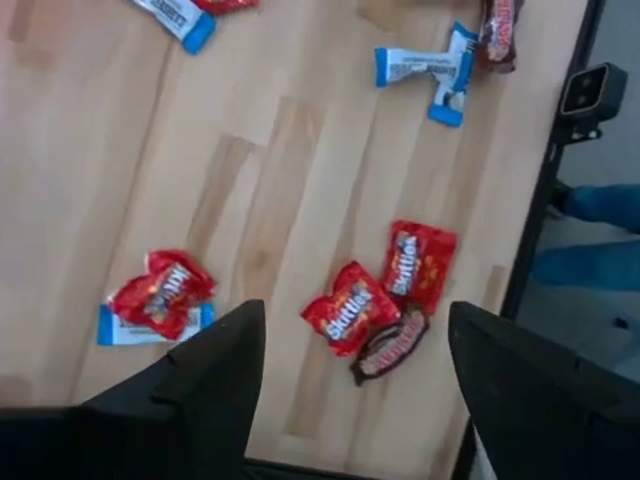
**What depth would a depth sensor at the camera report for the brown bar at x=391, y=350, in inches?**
Approximately 15.4 inches.

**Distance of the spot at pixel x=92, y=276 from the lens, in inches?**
Depth: 14.3 inches.

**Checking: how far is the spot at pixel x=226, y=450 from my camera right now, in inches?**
That's 3.0 inches.

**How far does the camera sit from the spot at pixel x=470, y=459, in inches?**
Maybe 17.5 inches.

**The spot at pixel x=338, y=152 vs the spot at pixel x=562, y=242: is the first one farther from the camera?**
No

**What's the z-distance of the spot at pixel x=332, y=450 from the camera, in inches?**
I'd estimate 16.4 inches.

